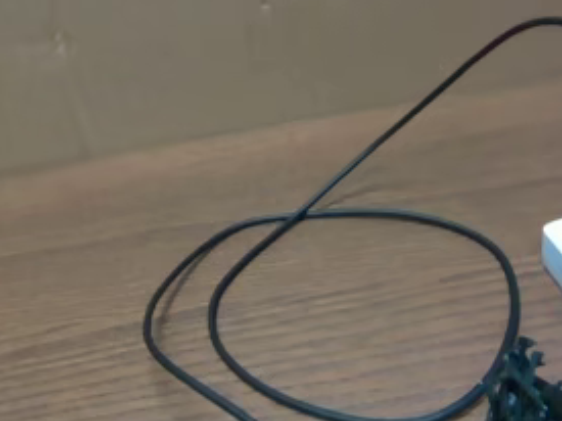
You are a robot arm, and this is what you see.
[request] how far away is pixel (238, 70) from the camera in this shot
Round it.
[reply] 61 cm.
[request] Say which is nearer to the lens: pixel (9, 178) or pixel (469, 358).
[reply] Pixel (469, 358).
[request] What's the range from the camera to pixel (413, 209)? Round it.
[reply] 48 cm.
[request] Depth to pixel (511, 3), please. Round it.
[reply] 60 cm.
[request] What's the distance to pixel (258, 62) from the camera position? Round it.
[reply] 61 cm.
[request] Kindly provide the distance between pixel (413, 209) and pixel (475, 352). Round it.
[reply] 14 cm.
